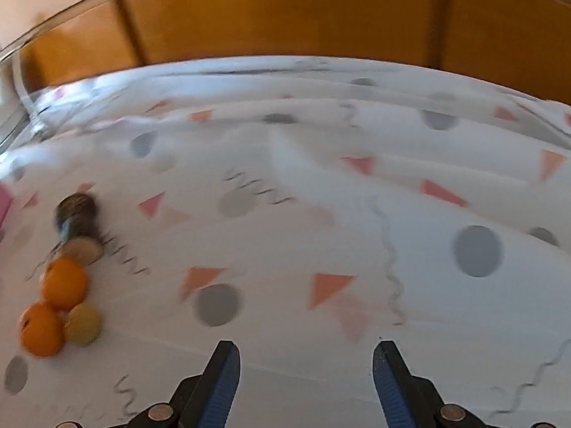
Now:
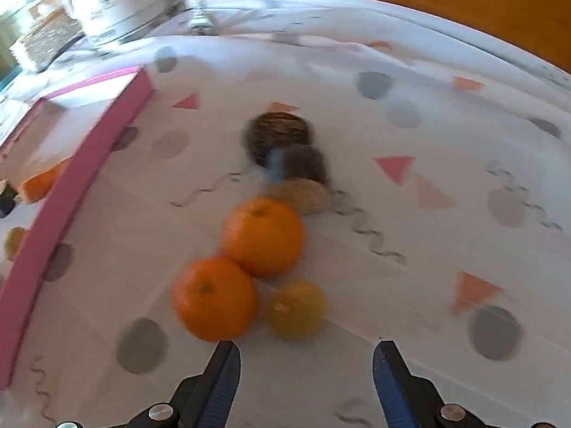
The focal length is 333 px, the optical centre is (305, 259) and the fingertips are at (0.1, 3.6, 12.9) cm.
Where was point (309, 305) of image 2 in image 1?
[80, 319]
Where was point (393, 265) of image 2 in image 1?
[143, 278]
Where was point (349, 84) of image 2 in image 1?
[127, 151]
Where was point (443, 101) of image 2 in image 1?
[192, 137]
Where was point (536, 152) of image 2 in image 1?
[266, 145]
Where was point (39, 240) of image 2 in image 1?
out of view
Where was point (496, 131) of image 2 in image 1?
[231, 143]
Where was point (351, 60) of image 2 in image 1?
[127, 131]
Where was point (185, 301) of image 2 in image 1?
[21, 336]
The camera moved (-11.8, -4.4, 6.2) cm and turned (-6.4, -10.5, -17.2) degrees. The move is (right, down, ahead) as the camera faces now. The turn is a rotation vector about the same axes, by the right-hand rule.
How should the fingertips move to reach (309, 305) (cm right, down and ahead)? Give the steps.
Match in image 1: (80, 319)
Lens distortion: too large to triangulate
Estimated depth ≈ 14.7 cm
Right of the camera = (x - centre x) × depth / focal length = (309 - 305) × 14.7 / 333 = 0.2 cm
Down from the camera = (y - centre y) × depth / focal length = (305 - 259) × 14.7 / 333 = 2.0 cm
From the fingertips = (right, down, depth) - fingertips = (0.2, 2.0, 14.7) - (0.1, 3.6, 12.9) = (0.1, -1.6, 1.8) cm
Is that point where the fingertips would close? no
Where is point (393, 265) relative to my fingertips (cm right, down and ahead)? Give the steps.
Match in image 1: (143, 278)
Lens distortion: too large to triangulate
Estimated depth ≈ 17.4 cm
Right of the camera = (x - centre x) × depth / focal length = (393 - 305) × 17.4 / 333 = 4.6 cm
Down from the camera = (y - centre y) × depth / focal length = (265 - 259) × 17.4 / 333 = 0.3 cm
From the fingertips = (right, down, depth) - fingertips = (4.6, 0.3, 17.4) - (0.1, 3.6, 12.9) = (4.5, -3.3, 4.5) cm
Is that point where the fingertips would close? no
